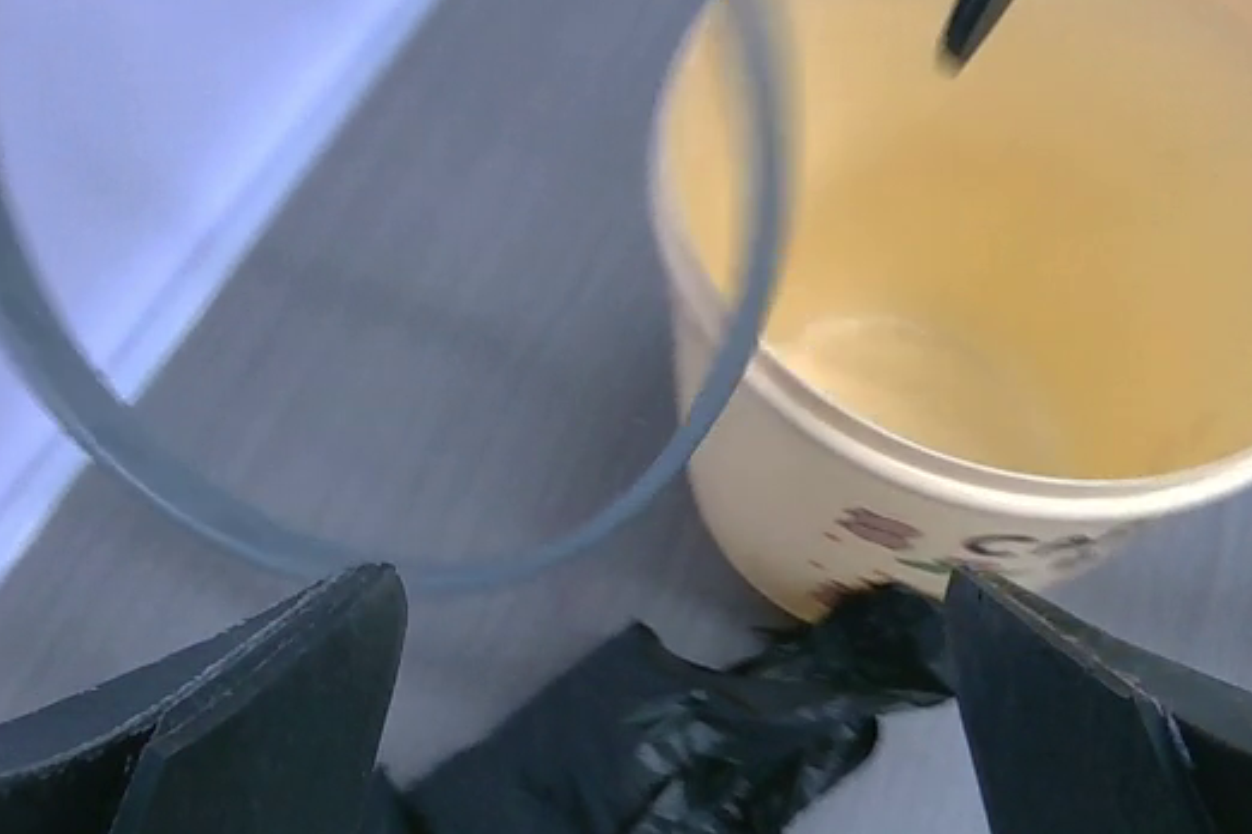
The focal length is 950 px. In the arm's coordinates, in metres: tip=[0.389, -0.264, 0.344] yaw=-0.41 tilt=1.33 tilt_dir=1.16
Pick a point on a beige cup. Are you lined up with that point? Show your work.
Beige cup: at (1030, 355)
Spot straight below the gripper: (690, 798)
Gap right in the image ≈ 0.188 m
Gap up in the image ≈ 0.232 m
Image right, in the arm's axes = (cos(yaw), sin(yaw)) = (cos(-0.41), sin(-0.41)) = (0.917, -0.399)
Image up, in the arm's axes = (-sin(yaw), cos(yaw)) = (0.399, 0.917)
Move = gap right · image right + gap up · image up = 0.188 · (0.917, -0.399) + 0.232 · (0.399, 0.917) = (0.265, 0.138) m
Target = tip + move = (0.389, -0.264) + (0.265, 0.138) = (0.654, -0.126) m
Length of the move = √(0.265² + 0.138²) = 0.299 m
Lined up (within 0.02 m)? 0.299 ≥ 0.02, so no
